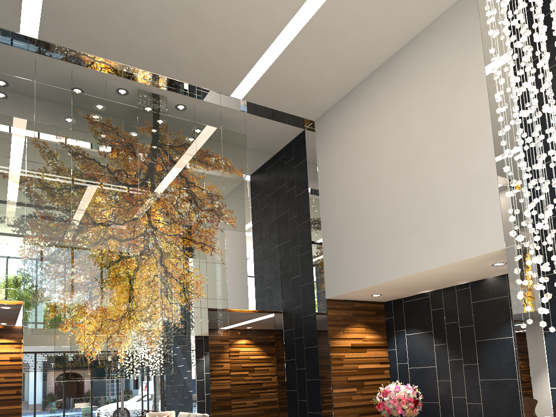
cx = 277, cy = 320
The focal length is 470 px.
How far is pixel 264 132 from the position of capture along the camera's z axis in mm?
8424

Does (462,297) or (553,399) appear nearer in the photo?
(553,399)

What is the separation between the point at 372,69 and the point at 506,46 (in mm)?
2181

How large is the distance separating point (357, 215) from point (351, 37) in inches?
92.5

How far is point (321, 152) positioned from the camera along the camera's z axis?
7962mm

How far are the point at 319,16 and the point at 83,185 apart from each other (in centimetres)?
375

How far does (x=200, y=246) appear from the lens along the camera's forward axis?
7186 mm

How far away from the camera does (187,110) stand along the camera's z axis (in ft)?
25.0

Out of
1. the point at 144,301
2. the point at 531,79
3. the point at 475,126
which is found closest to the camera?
the point at 531,79

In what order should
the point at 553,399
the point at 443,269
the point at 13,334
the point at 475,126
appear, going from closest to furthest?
the point at 553,399, the point at 475,126, the point at 443,269, the point at 13,334

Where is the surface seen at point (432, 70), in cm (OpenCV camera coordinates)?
(196, -318, 595)

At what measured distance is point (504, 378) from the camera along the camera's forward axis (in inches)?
252

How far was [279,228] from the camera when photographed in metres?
9.08

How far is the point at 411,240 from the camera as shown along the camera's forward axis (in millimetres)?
6181

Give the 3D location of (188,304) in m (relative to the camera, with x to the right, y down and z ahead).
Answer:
(-1.34, -0.25, 6.96)

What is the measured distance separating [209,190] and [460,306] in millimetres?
4256

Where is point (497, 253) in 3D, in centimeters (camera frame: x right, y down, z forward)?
(246, -76, 525)

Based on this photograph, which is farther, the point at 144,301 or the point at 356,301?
the point at 356,301

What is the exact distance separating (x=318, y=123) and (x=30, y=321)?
5597 millimetres

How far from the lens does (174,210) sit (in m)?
7.04

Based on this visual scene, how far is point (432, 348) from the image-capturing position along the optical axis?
24.5ft

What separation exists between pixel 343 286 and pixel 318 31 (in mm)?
3504

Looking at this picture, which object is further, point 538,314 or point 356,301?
point 356,301
